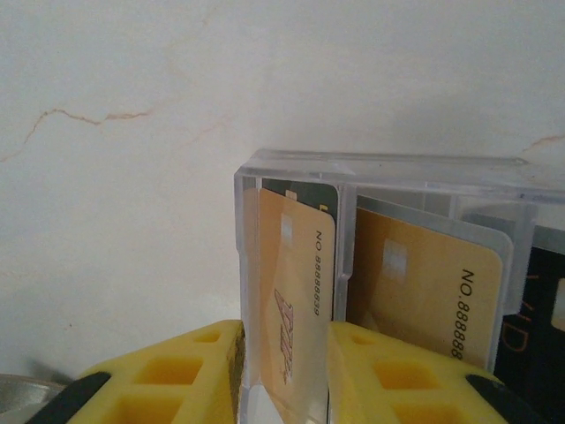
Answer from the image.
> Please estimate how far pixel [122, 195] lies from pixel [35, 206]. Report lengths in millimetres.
about 69 mm
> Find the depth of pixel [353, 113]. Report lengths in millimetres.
about 123 mm
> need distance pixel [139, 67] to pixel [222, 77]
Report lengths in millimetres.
about 44 mm
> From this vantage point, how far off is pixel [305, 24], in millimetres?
about 123 mm
